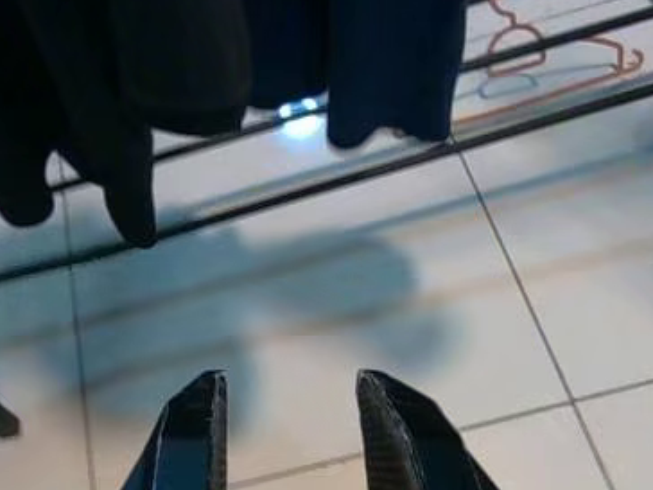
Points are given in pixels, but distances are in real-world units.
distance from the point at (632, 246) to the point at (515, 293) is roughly 15 cm
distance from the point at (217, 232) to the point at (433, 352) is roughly 33 cm
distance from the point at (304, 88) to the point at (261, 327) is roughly 37 cm
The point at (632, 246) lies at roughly 93 cm from the camera.
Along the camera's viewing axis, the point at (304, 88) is 64 cm out.
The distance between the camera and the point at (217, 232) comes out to 100 cm.
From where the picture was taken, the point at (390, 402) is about 10 cm away.
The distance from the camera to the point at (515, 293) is 93 cm.
